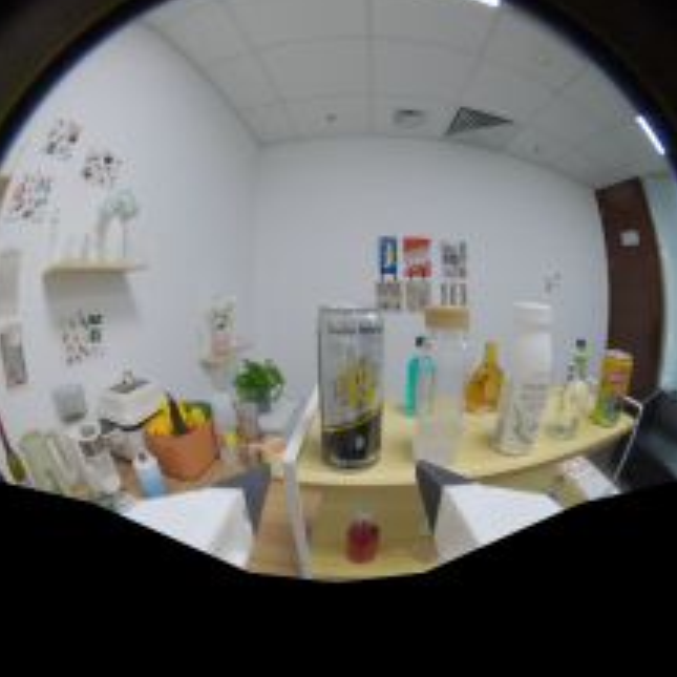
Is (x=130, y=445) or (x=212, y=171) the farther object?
(x=212, y=171)

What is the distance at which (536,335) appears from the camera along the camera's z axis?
201 mm

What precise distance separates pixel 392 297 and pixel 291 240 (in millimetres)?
876

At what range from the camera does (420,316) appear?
1993 millimetres

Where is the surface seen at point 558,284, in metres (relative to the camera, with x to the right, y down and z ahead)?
(1.986, -0.476, 1.837)

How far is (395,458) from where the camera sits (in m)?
0.245

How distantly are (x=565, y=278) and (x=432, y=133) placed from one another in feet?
5.686

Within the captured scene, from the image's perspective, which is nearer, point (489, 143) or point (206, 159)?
point (206, 159)

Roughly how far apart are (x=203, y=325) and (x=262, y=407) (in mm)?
544

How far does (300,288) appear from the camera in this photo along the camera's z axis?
2.046 metres

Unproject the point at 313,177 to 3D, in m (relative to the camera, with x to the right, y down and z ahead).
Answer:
(-0.197, -1.263, 1.897)

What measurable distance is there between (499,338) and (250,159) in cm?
242.5

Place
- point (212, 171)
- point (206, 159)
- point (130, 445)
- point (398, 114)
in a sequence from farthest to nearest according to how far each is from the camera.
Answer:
1. point (398, 114)
2. point (212, 171)
3. point (206, 159)
4. point (130, 445)

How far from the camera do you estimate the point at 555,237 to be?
5.810ft

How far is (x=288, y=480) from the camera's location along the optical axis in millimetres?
210

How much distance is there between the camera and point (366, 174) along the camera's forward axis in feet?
6.103

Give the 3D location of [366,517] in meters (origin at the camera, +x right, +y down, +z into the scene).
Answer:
(0.032, 0.202, 0.261)

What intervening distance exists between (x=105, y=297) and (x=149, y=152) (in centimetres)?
61.7

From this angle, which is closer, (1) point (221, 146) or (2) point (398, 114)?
(1) point (221, 146)

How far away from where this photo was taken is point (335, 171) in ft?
6.154

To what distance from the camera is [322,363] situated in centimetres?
21.9

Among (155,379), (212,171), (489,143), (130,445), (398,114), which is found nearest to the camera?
(130,445)

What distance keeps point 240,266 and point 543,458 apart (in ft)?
6.326
